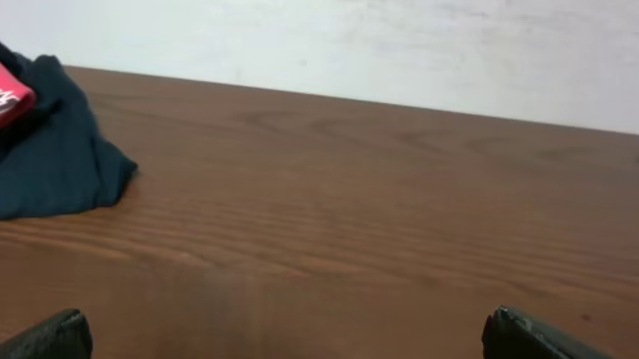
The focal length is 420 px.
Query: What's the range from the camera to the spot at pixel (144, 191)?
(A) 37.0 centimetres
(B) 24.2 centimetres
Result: A
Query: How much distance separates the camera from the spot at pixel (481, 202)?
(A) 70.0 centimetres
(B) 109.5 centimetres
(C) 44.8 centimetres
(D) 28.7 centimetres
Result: C
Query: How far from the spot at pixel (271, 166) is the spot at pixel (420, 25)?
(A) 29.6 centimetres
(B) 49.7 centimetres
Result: A
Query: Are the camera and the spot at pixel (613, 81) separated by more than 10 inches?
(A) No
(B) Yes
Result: B
